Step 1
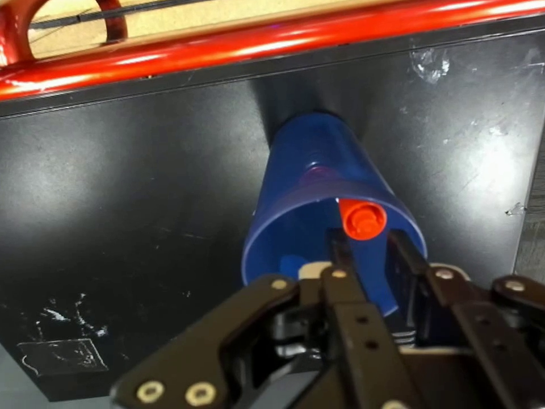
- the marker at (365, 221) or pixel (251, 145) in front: the marker at (365, 221)
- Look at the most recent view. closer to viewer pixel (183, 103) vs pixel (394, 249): pixel (394, 249)
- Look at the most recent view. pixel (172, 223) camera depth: 323 millimetres
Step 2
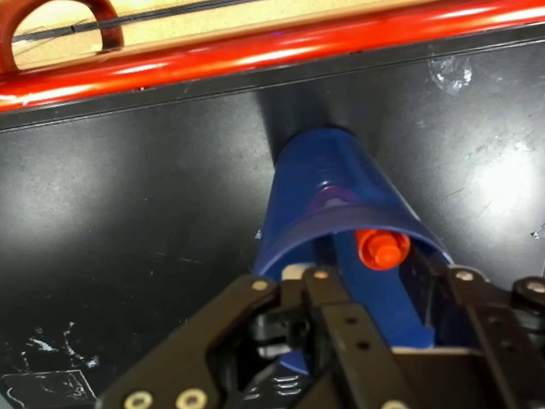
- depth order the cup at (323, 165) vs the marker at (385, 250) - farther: the cup
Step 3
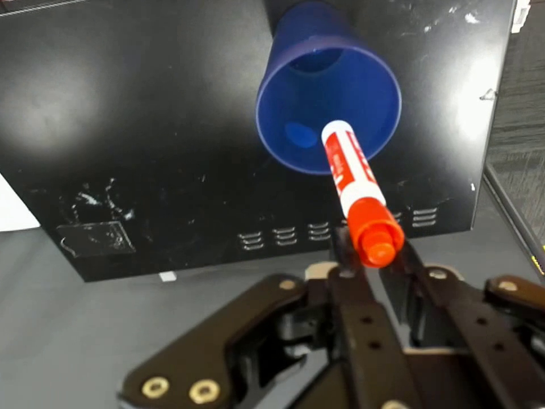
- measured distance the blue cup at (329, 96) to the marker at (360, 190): 160 millimetres
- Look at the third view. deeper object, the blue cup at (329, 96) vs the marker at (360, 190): the blue cup
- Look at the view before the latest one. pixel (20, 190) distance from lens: 274 millimetres
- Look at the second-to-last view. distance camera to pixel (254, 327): 111 millimetres
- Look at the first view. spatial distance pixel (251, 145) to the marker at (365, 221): 127 millimetres
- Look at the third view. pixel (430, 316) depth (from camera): 114 millimetres
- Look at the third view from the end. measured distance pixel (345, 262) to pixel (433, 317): 32 millimetres
